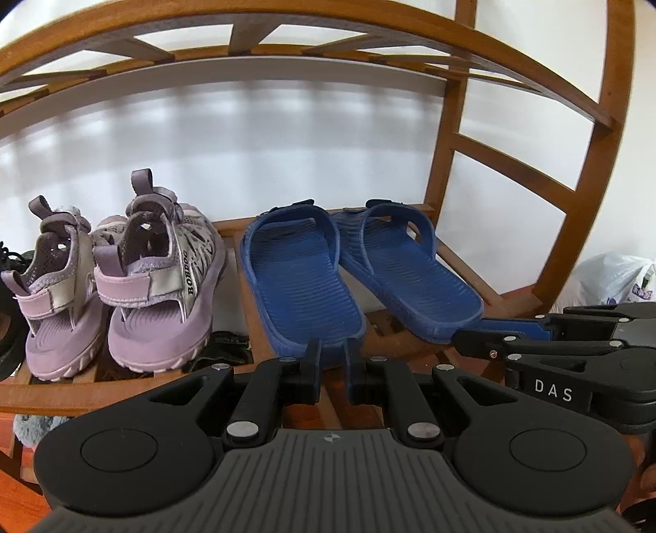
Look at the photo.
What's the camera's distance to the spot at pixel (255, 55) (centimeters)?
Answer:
About 24.5 cm.
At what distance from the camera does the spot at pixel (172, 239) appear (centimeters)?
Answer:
18.6 cm, roughly.
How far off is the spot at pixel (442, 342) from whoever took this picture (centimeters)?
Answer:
Maybe 19.7 cm.
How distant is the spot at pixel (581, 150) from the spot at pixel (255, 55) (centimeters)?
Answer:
Around 69.3 cm, point to point.
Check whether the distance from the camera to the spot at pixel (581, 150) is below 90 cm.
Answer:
yep
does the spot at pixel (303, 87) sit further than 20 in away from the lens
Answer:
nope
